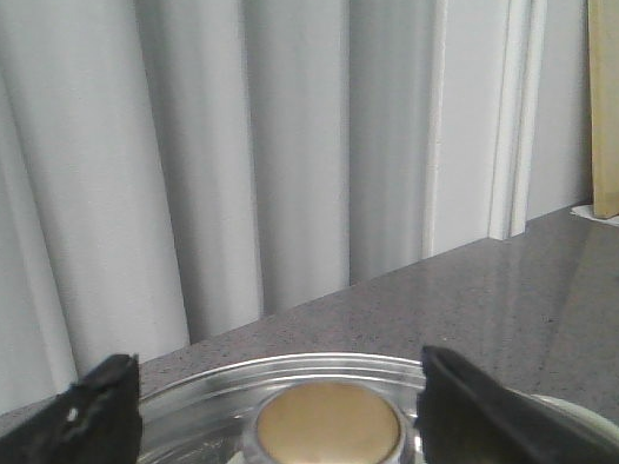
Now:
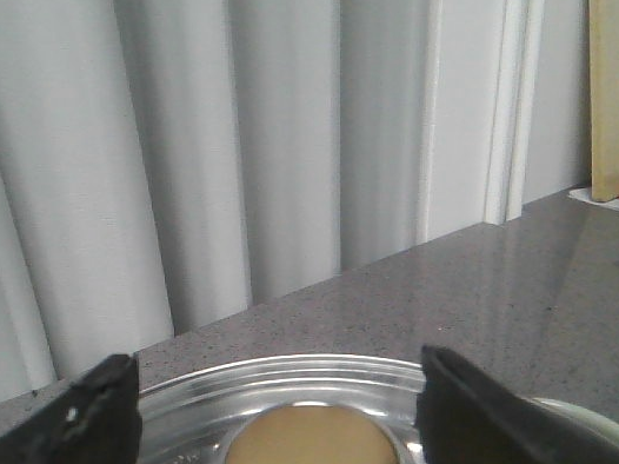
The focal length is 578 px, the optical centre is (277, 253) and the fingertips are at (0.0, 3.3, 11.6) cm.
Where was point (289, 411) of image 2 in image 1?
[308, 386]
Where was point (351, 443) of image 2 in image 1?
[362, 410]
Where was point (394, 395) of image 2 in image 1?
[400, 391]
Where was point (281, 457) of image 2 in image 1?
[303, 420]
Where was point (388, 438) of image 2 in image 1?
[392, 408]
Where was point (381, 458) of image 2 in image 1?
[386, 421]
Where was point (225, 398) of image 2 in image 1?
[241, 393]
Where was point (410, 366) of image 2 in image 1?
[414, 365]
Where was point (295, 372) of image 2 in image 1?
[307, 370]
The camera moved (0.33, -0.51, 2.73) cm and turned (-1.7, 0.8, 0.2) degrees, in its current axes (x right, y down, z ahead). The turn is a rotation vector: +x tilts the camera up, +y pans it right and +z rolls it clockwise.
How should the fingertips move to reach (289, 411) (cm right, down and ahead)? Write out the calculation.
Same point in image 1: (308, 386)
Lens distortion: small
Corrected for the turn = (308, 386) rotated by (1.7, -0.8, -0.2) degrees = (300, 368)
Parallax in y = 368 − 411 = -43 px
Pixels from centre = 368 − 253 = 115 px
Depth = (focal length × move down − pixels from centre × move ahead) ÷ parallax = (578 × (-0.51) − 115 × 2.73) ÷ (-43) = (-294.78 − 313.95) ÷ (-43) = -608.73 ÷ (-43) = 14.2 cm
Right of the camera = (x − centre x) × depth ÷ focal length = (289 − 277) × 14.2 ÷ 578 = 0.3 cm
Down from the camera = (y − centre y) × depth ÷ focal length = (411 − 253) × 14.2 ÷ 578 = 3.9 cm
Offset = (right, down, depth) − fingertips = (0.3, 3.9, 14.2) − (0.0, 3.3, 11.6) = (0.3, 0.6, 2.6) cm
If I closed now, would that point be between the fingertips? no
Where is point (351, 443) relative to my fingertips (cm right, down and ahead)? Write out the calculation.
Same point in image 1: (362, 410)
Lens distortion: small
Corrected for the turn = (362, 410) rotated by (1.7, -0.8, -0.2) degrees = (354, 391)
Parallax in y = 391 − 443 = -52 px
Pixels from centre = 391 − 253 = 138 px
Depth = (focal length × move down − pixels from centre × move ahead) ÷ parallax = (578 × (-0.51) − 138 × 2.73) ÷ (-52) = (-294.78 − 376.74) ÷ (-52) = -671.52 ÷ (-52) = 12.9 cm
Right of the camera = (x − centre x) × depth ÷ focal length = (351 − 277) × 12.9 ÷ 578 = 1.7 cm
Down from the camera = (y − centre y) × depth ÷ focal length = (443 − 253) × 12.9 ÷ 578 = 4.2 cm
Offset = (right, down, depth) − fingertips = (1.7, 4.2, 12.9) − (0.0, 3.3, 11.6) = (1.7, 0.9, 1.3) cm
If I closed now, would that point be between the fingertips? maybe
